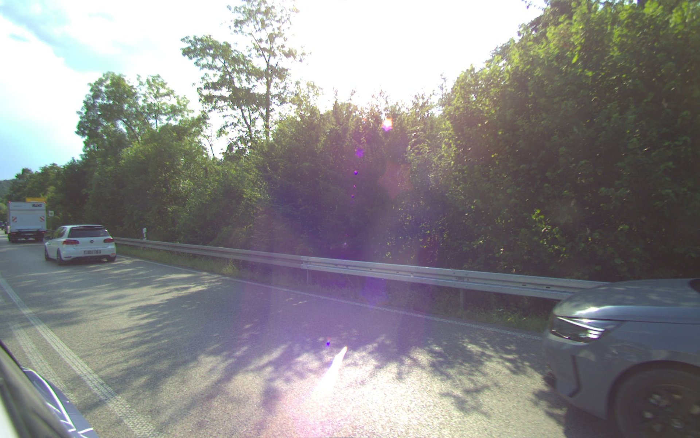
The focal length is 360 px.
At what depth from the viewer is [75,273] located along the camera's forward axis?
11.1 meters

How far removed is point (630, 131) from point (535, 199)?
65.3 inches

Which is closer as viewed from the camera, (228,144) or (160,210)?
(160,210)

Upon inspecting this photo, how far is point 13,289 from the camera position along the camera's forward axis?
8319 millimetres

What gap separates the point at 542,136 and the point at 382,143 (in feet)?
15.6

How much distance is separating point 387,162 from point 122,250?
998 centimetres

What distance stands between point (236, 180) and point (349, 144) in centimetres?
805

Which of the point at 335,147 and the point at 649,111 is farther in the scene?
the point at 335,147

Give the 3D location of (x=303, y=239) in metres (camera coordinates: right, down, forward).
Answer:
(-1.19, 0.62, 10.46)

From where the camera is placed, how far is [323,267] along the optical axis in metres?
8.41

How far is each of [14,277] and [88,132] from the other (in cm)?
2550

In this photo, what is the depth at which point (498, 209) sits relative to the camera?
6918 millimetres

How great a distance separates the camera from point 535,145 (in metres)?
5.96

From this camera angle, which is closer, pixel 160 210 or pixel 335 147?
pixel 335 147

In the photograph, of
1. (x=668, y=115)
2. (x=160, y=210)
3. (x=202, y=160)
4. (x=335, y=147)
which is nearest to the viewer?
(x=668, y=115)

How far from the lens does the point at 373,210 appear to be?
31.6ft

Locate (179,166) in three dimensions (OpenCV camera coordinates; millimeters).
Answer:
(-9020, -2736, 19892)

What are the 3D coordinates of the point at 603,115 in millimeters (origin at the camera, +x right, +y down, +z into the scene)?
(3631, -1396, 5103)

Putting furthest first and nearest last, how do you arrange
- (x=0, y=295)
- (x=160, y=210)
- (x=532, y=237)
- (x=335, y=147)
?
(x=160, y=210), (x=335, y=147), (x=0, y=295), (x=532, y=237)

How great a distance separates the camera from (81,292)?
783 cm

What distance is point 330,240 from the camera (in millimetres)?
11006

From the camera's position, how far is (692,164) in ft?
16.0

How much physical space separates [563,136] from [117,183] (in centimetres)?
2359
